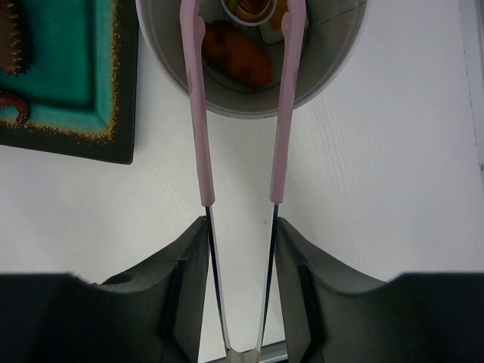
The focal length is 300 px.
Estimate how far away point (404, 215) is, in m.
0.341
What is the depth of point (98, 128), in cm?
29.2
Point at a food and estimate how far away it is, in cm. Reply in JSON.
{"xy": [229, 52], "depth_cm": 24.3}
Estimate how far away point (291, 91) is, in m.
0.121
